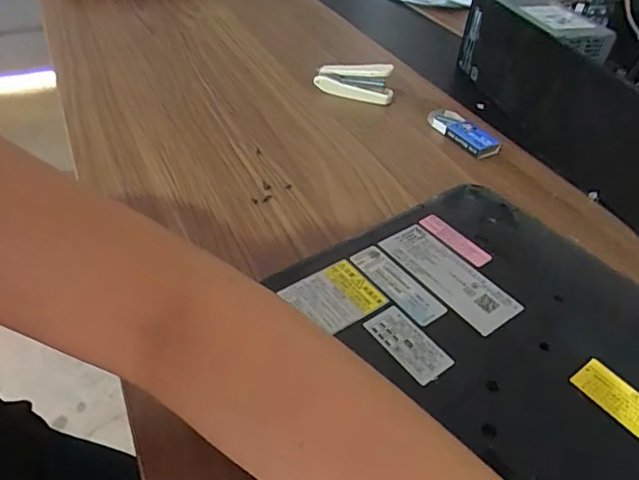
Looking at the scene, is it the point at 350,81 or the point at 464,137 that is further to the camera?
the point at 350,81

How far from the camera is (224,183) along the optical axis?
18.00 inches

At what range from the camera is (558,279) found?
0.329 metres

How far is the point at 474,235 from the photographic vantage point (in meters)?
0.363

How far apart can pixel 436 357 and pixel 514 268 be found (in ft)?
0.332

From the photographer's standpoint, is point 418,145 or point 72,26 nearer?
point 418,145

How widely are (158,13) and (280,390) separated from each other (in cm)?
75.0

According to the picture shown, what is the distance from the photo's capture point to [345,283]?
317 millimetres

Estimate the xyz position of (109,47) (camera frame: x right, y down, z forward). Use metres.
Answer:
(-0.281, -0.259, 0.667)

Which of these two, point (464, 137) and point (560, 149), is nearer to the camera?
point (464, 137)

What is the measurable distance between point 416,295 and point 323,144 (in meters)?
0.250

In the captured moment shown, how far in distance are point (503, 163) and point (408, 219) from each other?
19.6cm

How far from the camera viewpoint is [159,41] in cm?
70.1

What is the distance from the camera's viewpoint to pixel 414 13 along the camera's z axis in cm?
91.4

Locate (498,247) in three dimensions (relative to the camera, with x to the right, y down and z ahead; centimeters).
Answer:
(12.9, 0.5, 35.8)

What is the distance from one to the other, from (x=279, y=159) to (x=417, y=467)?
1.170ft

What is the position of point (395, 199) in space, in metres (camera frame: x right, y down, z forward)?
(0.069, -0.037, 0.453)

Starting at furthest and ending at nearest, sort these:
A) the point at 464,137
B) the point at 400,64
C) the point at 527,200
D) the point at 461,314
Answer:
the point at 400,64 → the point at 464,137 → the point at 527,200 → the point at 461,314

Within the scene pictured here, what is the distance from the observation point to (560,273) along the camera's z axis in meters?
0.333

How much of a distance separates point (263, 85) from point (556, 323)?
44.5 cm

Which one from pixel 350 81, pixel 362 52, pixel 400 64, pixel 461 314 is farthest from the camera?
pixel 362 52

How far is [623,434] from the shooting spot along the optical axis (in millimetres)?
250

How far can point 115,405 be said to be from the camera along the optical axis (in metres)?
1.093
